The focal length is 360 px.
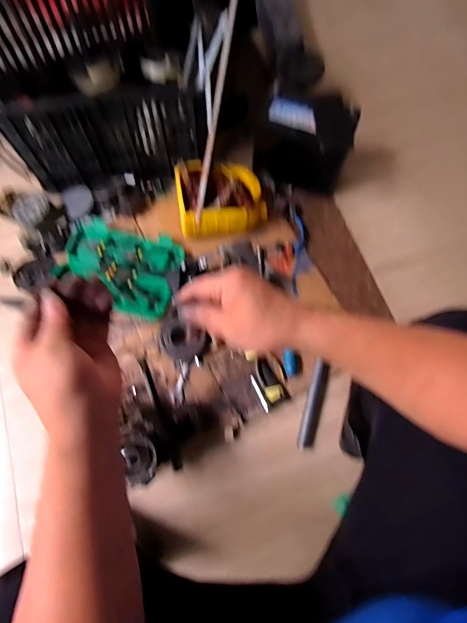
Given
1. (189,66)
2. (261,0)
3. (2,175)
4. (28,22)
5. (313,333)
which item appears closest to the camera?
(313,333)

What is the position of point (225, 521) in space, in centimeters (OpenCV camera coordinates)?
(-1.8, 45.0, 77.3)

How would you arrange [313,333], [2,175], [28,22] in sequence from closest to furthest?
[313,333], [28,22], [2,175]

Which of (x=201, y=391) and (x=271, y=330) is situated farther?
(x=201, y=391)

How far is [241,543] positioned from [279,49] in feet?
4.495

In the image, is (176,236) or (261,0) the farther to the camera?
(261,0)

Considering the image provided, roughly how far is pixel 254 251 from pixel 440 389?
69.5cm

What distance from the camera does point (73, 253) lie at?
0.946m

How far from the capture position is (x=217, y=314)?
0.340m

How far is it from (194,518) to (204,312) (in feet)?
1.986

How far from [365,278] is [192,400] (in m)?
0.545

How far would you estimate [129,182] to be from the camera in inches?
39.51

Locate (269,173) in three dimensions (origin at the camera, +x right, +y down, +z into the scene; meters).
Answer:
(0.101, -0.390, 1.021)

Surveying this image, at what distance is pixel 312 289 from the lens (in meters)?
0.935

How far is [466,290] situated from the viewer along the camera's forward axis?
1932 mm

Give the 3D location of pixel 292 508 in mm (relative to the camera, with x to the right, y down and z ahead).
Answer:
(129, 430, 787)

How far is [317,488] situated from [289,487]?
0.060m

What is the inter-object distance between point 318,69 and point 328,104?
10.29 inches

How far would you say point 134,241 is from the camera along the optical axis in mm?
969

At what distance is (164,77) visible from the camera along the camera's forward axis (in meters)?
0.905

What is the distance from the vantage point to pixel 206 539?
2.474 feet

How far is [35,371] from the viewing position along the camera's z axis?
295 millimetres

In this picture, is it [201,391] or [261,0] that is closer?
[201,391]
